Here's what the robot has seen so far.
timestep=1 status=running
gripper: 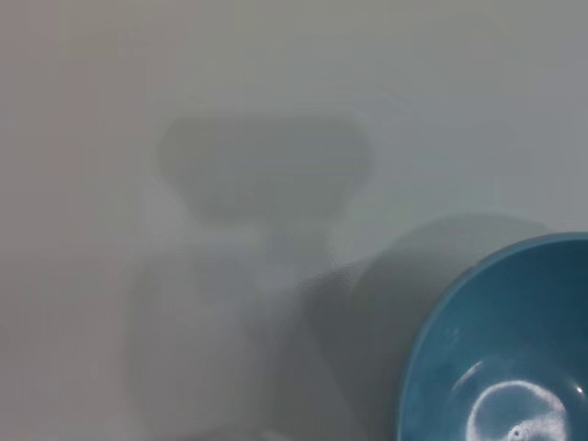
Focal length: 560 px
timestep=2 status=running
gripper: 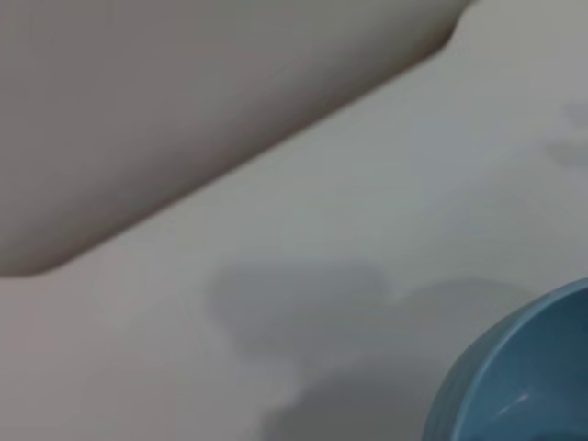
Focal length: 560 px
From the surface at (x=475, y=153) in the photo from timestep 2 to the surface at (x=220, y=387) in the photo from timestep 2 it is 22.1 cm.
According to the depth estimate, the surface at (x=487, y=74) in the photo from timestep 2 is 40.7 cm from the camera.
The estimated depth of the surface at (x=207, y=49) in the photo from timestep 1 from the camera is 29.3 cm.
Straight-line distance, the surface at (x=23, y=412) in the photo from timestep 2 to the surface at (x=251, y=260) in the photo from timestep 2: 15.1 cm.
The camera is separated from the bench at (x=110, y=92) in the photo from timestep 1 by 28.2 cm.
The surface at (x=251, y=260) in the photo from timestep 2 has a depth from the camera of 34.7 cm.
